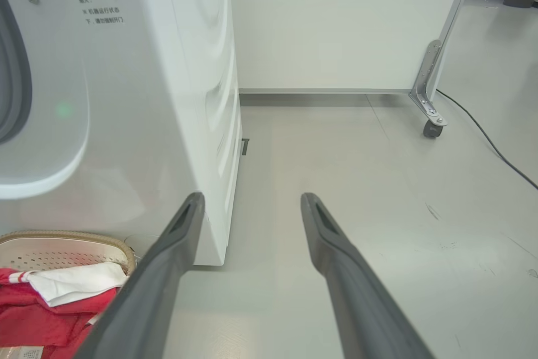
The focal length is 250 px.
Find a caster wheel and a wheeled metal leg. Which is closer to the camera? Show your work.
Caster wheel: at (431, 129), depth ~ 72.8 cm
Wheeled metal leg: at (420, 93), depth ~ 80.6 cm
Comparison: 72.8 < 80.6
Closer to the camera: caster wheel
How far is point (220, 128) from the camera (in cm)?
44.4
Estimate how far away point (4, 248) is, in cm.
40.3
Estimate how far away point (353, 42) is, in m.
0.73
